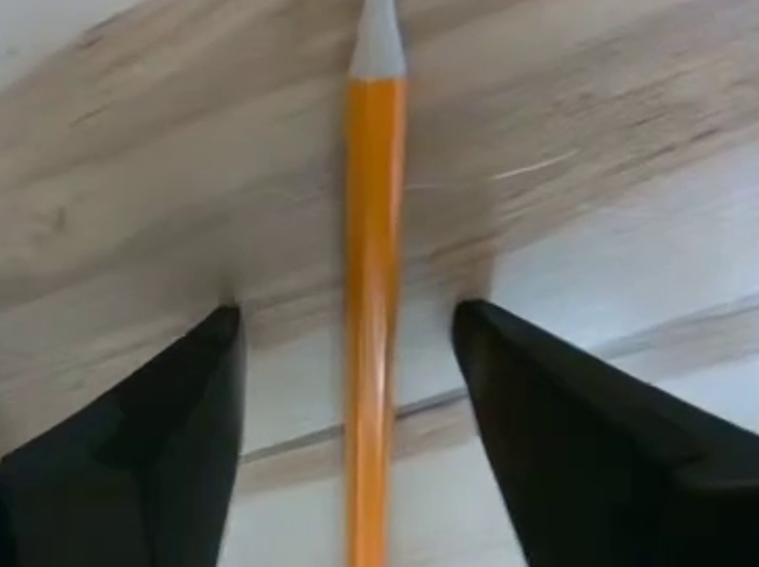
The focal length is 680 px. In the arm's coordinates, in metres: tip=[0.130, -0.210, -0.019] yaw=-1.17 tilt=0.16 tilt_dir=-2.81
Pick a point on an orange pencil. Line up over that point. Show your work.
Orange pencil: at (369, 277)
Spot straight below the gripper: (354, 335)
Offset right in the image ≈ 0.001 m
Offset up in the image ≈ 0.013 m
Image right, in the arm's axes = (cos(yaw), sin(yaw)) = (cos(-1.17), sin(-1.17)) = (0.390, -0.921)
Image up, in the arm's axes = (-sin(yaw), cos(yaw)) = (0.921, 0.390)
Move = offset right × image right + offset up × image up = 0.001 × (0.390, -0.921) + 0.013 × (0.921, 0.390) = (0.012, 0.004) m
New position = tip + move = (0.130, -0.210) + (0.012, 0.004) = (0.142, -0.206) m
Distance to move = √(0.012² + 0.004²) = 0.013 m
Lined up before the move (within 0.02 m)? 0.013 < 0.02, so yes
